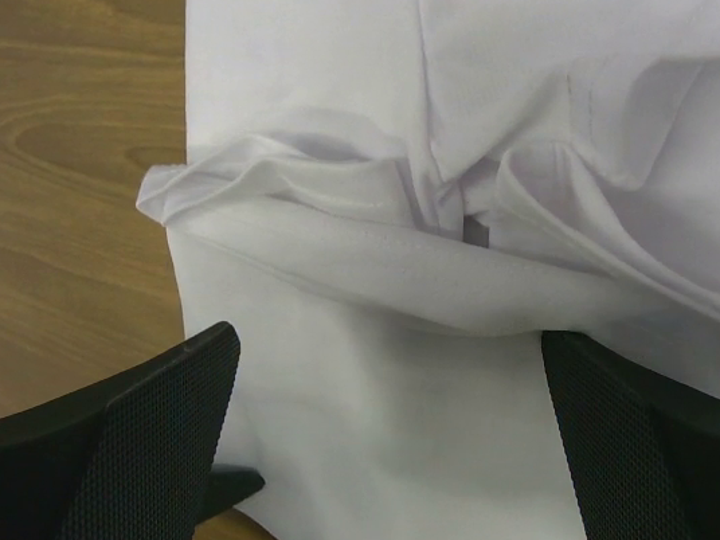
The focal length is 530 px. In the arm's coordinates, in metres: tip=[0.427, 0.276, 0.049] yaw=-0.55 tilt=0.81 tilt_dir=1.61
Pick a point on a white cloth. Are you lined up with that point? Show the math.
White cloth: at (611, 101)
Where the gripper would land, going straight down: (410, 320)
Error right in the picture ≈ 0.053 m
Error up in the picture ≈ 0.062 m
Picture right, in the arm's axes = (cos(yaw), sin(yaw)) = (cos(-0.55), sin(-0.55)) = (0.853, -0.523)
Picture up, in the arm's axes = (-sin(yaw), cos(yaw)) = (0.523, 0.853)
Move = error right * picture right + error up * picture up = 0.053 * (0.853, -0.523) + 0.062 * (0.523, 0.853) = (0.078, 0.025) m
New position = tip + move = (0.427, 0.276) + (0.078, 0.025) = (0.505, 0.301) m
Length of the move = sqrt(0.078^2 + 0.025^2) = 0.082 m
Lined up (within 0.02 m)? 0.082 >= 0.02, so no
